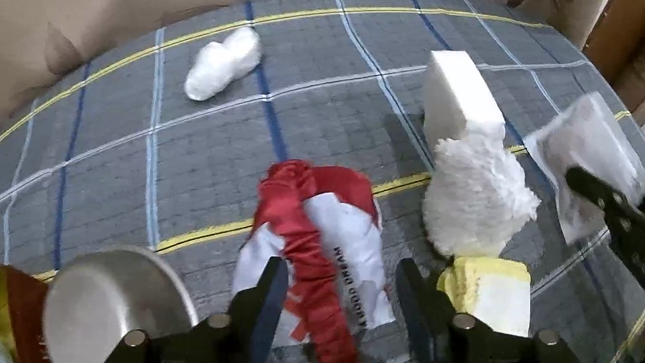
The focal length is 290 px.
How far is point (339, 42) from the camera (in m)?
0.273
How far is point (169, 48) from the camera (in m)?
0.246
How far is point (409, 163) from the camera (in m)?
0.212
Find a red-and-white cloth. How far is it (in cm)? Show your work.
Position in the image: (327, 252)
Edge pixels: (246, 242), (386, 284)
Size in the image = √((386 − 246)² + (284 − 242)²) = 146 px
Real size ≈ 7.9 cm
Depth = focal length × real size / size in the image = 290 × 7.9 / 146 = 15.7 cm
